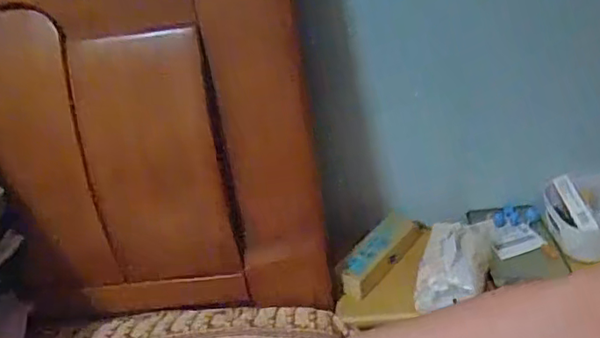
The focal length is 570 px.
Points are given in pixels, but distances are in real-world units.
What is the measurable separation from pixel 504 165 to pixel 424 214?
0.157 meters

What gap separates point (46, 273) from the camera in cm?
80.1

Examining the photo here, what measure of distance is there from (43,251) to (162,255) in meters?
0.161

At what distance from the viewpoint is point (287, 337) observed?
75.9cm

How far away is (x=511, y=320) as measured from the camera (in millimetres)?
418

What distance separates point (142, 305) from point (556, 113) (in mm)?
677

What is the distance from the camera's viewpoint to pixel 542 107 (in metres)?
0.823

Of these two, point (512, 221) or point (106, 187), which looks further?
point (512, 221)

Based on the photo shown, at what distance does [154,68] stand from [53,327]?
1.284ft

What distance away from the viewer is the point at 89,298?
0.832 m

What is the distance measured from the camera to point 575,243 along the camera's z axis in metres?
0.838

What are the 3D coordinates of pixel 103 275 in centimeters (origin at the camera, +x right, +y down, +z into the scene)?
(-28.3, 15.4, 82.6)

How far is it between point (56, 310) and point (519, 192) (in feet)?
2.452

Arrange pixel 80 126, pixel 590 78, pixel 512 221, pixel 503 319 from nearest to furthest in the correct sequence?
pixel 503 319
pixel 80 126
pixel 590 78
pixel 512 221

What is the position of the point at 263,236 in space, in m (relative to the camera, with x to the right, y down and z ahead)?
(-0.053, 0.100, 0.836)

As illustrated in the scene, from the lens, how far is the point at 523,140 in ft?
2.840

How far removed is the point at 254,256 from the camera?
84.5 cm

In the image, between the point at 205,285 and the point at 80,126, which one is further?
the point at 205,285

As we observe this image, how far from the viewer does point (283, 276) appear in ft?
2.832

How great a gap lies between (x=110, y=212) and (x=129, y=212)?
2.5 cm

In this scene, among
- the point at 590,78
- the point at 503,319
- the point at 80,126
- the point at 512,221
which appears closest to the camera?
the point at 503,319

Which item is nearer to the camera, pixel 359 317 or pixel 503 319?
pixel 503 319

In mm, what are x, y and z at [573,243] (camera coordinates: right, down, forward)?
(408, 112, 841)
